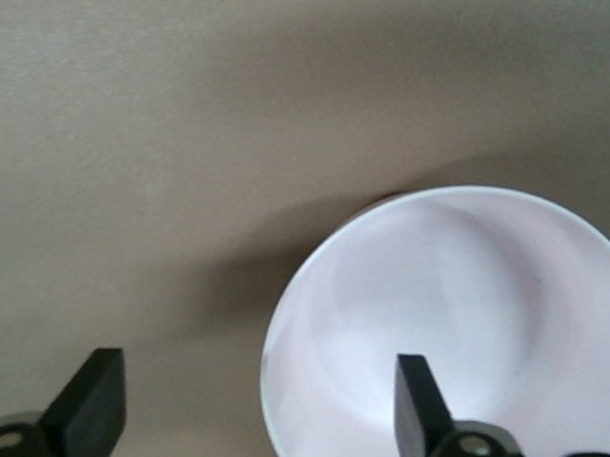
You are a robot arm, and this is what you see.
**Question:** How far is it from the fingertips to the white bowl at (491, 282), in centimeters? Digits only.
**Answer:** 9.8

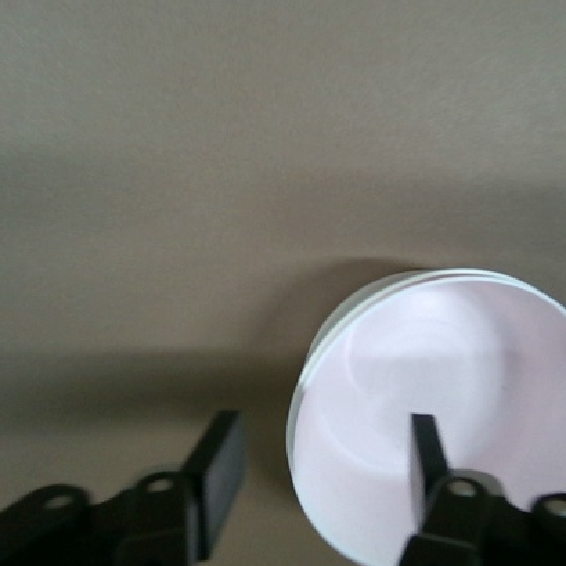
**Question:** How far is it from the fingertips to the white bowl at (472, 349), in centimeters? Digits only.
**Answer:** 8.2

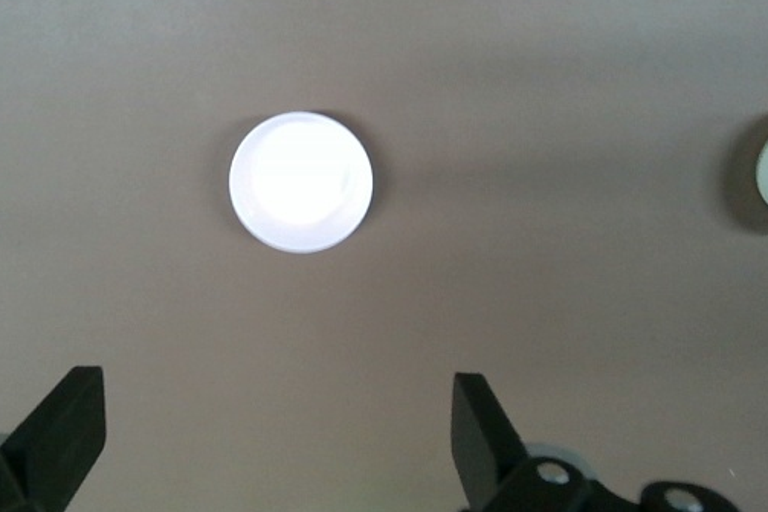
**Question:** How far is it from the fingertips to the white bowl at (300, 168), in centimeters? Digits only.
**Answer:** 37.3

